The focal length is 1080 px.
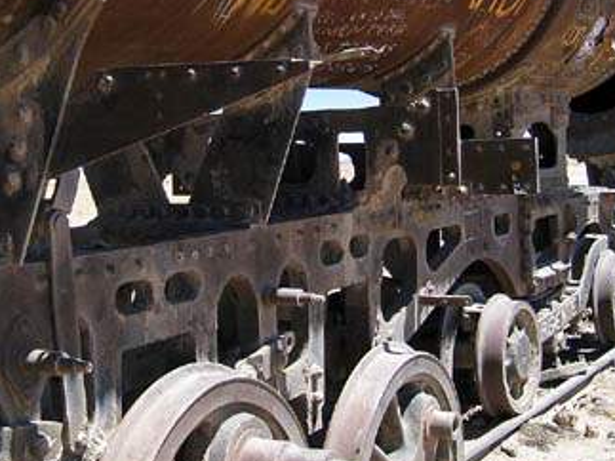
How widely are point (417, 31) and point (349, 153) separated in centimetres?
93

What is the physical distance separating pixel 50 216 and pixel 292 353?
1.83 metres

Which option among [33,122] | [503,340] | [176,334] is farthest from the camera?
[503,340]

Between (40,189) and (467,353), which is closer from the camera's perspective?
(40,189)

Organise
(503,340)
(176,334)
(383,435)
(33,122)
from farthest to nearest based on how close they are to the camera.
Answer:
(503,340), (383,435), (176,334), (33,122)

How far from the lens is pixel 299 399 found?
15.4 ft

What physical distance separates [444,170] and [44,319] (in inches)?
97.4

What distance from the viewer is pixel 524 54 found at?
614cm

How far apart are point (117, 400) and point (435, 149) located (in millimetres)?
2218

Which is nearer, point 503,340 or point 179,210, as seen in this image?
point 179,210

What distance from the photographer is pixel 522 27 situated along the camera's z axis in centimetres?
584

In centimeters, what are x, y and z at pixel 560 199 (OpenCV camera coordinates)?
(168, -22, 726)

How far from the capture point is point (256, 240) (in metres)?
4.19

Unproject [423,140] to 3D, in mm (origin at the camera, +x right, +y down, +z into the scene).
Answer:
(555, -435, 5172)

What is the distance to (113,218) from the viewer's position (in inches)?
167

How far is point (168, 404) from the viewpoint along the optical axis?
11.1 ft

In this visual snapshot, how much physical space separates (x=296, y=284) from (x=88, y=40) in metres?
1.61

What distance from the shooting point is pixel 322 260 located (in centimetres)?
482

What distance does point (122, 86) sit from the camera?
3.36 m

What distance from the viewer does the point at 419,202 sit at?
5.51 meters

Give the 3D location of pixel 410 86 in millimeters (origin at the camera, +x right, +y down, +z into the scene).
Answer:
(507, -709, 5294)

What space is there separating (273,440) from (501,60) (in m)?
3.11

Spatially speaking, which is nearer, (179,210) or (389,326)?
(179,210)
